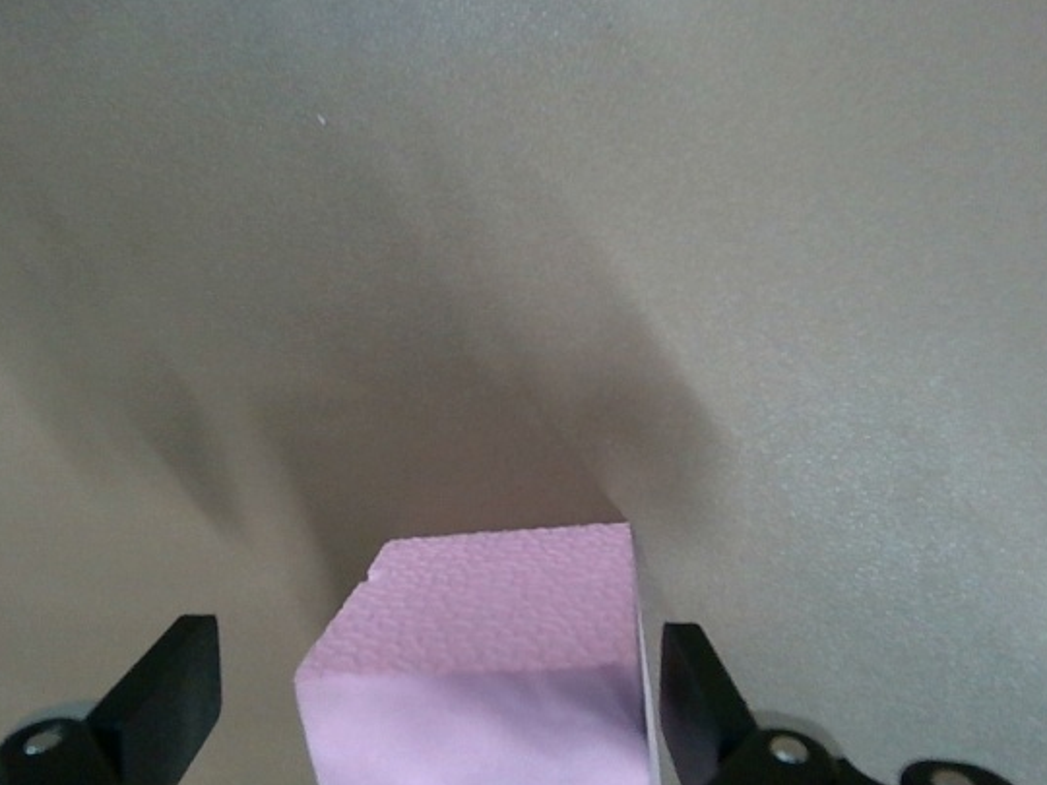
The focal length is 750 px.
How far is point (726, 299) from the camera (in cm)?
16.2
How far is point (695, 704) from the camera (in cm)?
12.6
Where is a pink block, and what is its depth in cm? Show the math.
Pixel: (472, 687)
Edges: (300, 702), (640, 676)
Size in pixels = sqrt((640 - 300)**2 + (702 - 676)**2) = 341 px
Physical size ~ 5.9 cm
Depth = focal length * physical size / size in pixels = 750 * 5.9 / 341 = 13.0 cm
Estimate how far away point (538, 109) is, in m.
0.161
